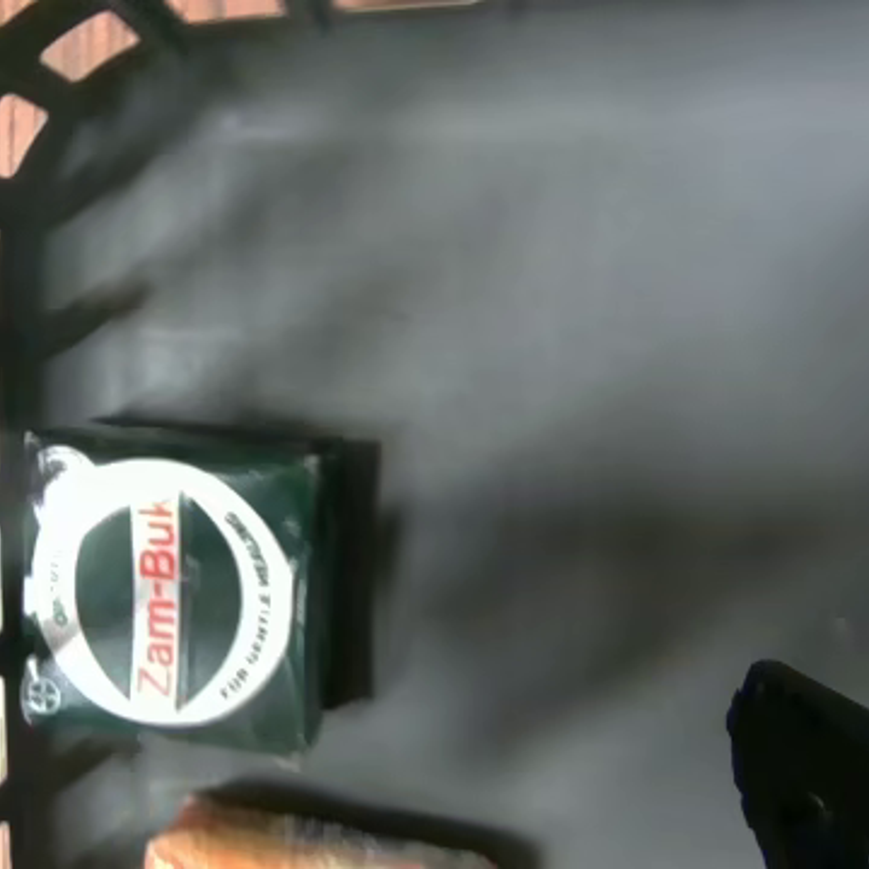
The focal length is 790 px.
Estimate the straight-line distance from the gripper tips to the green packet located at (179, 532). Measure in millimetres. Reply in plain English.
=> Distance is 72 mm.
